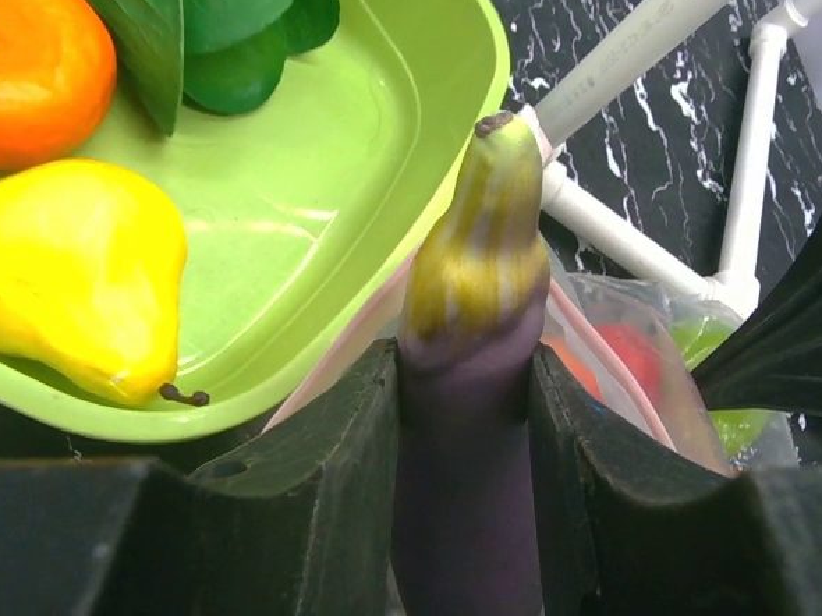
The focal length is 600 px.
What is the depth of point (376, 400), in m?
0.108
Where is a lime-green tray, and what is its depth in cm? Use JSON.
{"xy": [305, 183], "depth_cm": 30.7}
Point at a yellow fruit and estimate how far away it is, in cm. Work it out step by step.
Location: (60, 247)
Endpoints: (33, 359), (116, 166)
Size in pixels = sqrt((116 - 33)^2 + (359 - 166)^2) = 210 px
True size: about 6.9 cm
Depth = focal length * true size / size in pixels = 600 * 6.9 / 210 = 19.7 cm
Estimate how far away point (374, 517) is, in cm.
10.3
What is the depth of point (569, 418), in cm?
9.6
